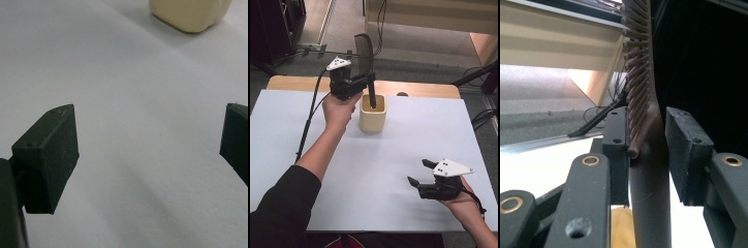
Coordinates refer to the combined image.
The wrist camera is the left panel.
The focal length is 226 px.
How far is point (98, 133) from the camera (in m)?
0.180
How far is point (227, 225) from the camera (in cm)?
14.3
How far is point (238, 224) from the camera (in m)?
0.144
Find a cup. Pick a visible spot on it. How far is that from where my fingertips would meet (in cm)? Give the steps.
Where the fingertips would meet: pixel (151, 136), depth: about 11.2 cm
Cup: pixel (189, 13), depth: about 24.9 cm
Forward = object depth - fingertip depth = 24.9 - 11.2 = 13.7 cm
Right of the fingertips: about 5.3 cm
Down from the fingertips: about -13.0 cm
Straight-line distance = sqrt(forward^2 + right^2 + down^2) = sqrt(13.7^2 + 5.3^2 + (-13.0)^2) = 19.6 cm
